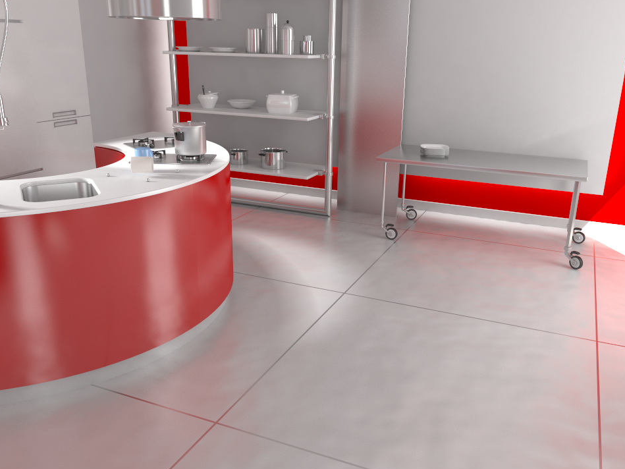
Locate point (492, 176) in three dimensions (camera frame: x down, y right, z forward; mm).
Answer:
(-506, 1561, 5049)

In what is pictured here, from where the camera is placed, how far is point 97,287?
102 inches

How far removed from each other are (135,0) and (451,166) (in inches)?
97.6

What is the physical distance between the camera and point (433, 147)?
15.6 feet

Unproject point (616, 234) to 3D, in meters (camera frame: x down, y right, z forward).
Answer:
(0.00, 2.64, 5.03)

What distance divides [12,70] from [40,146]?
638mm

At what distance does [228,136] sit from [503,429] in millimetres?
4357

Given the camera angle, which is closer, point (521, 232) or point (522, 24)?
point (522, 24)

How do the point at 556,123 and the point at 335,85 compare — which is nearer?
the point at 556,123

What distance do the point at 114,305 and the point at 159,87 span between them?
4.08 metres

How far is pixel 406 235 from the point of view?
194 inches

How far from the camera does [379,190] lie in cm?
545

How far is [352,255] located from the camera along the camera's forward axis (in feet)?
14.6

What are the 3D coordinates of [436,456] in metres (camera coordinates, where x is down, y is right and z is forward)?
(0.88, 0.49, 2.29)

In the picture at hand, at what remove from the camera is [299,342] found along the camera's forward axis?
10.3 feet

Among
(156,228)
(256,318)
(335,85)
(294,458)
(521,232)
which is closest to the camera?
(294,458)

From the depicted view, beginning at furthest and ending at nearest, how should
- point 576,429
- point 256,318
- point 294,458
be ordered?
point 256,318
point 576,429
point 294,458

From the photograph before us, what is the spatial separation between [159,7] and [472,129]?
9.56 feet

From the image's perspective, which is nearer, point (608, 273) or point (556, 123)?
point (608, 273)

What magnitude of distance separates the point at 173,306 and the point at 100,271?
0.47m

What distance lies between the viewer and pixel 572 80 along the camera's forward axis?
15.1 feet

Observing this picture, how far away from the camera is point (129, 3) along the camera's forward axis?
3.11 meters

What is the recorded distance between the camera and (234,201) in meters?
5.82
